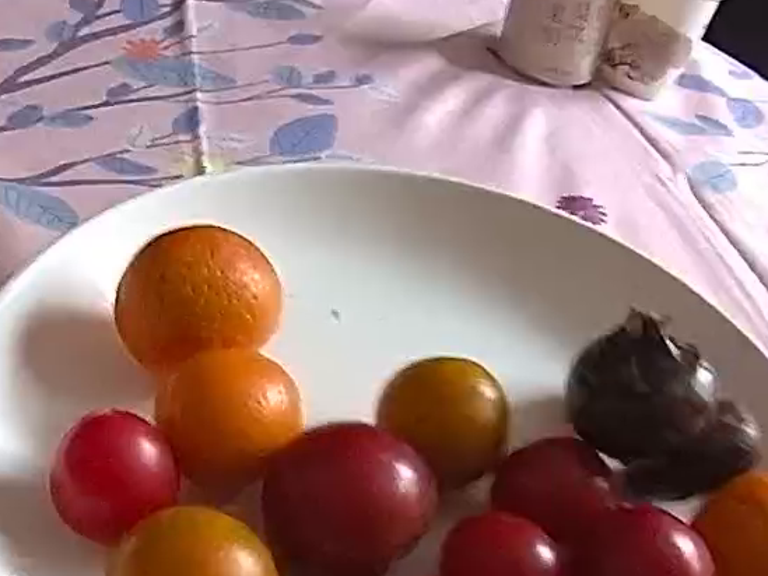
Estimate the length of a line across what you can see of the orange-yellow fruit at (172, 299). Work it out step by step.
Actual size ≈ 4.5 cm
Edge pixels: (115, 314), (275, 272)
Size in the image = √((275 − 115)² + (314 − 272)²) = 165 px
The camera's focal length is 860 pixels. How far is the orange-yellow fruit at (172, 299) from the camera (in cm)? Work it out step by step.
Distance = focal length × actual size ÷ size in the image = 860 × 4.5 ÷ 165 = 23.5 cm
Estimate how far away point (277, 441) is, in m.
0.212
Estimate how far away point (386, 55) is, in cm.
48.5
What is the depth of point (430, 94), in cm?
45.1
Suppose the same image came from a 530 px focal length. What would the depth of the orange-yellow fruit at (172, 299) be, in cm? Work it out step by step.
Distance = focal length × actual size ÷ size in the image = 530 × 4.5 ÷ 165 = 14.5 cm
